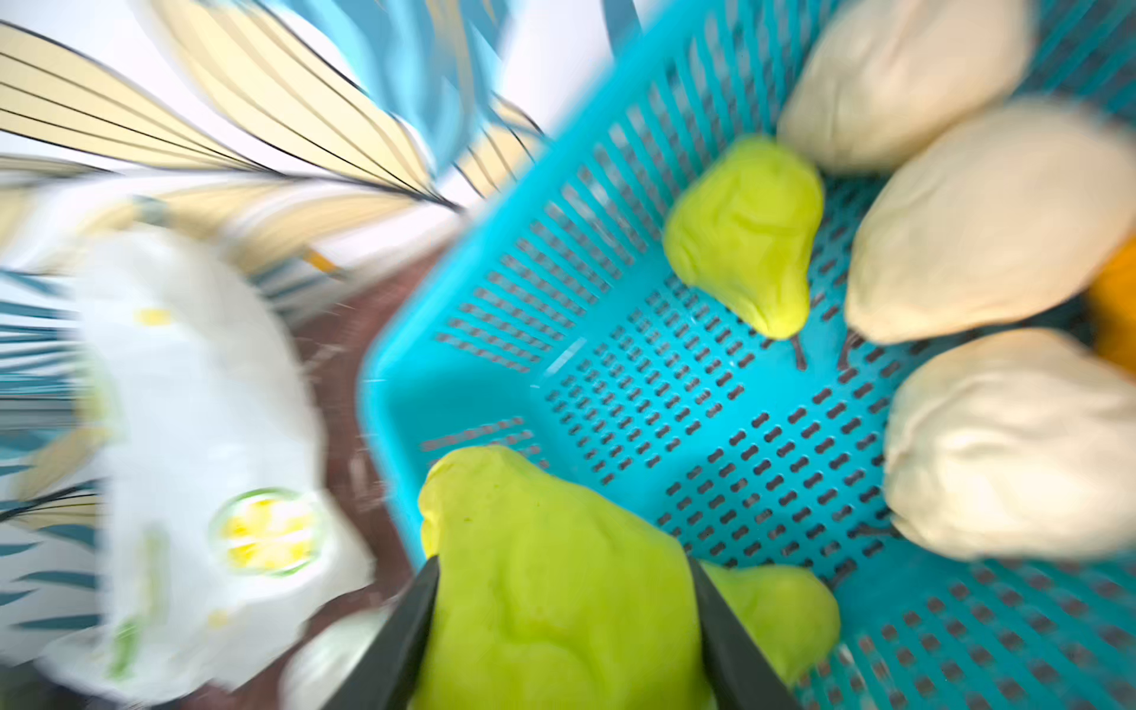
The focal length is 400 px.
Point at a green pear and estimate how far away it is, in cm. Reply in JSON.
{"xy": [743, 223], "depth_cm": 18.0}
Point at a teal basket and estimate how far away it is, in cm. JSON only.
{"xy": [554, 351], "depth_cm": 27.1}
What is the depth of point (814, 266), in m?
0.220
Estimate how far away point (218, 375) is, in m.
0.280
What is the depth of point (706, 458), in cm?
23.2
